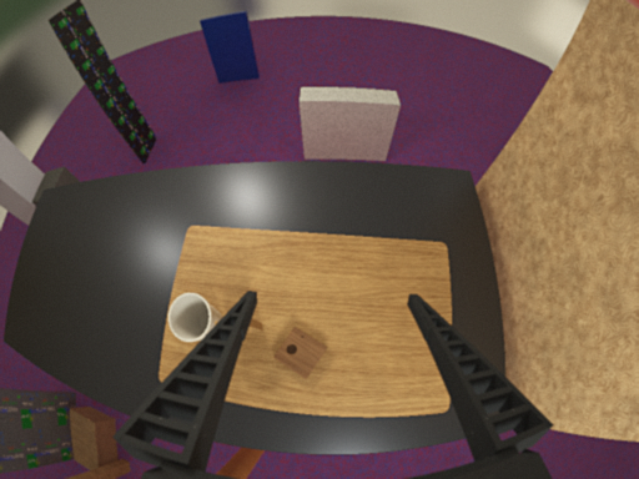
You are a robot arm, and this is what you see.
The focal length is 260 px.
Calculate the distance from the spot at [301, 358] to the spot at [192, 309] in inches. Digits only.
9
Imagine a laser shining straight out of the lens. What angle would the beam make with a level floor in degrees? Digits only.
66
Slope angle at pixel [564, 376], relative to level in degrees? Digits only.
90
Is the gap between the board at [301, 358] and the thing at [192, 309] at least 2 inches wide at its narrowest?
Yes.
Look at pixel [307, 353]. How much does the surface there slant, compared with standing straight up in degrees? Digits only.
90
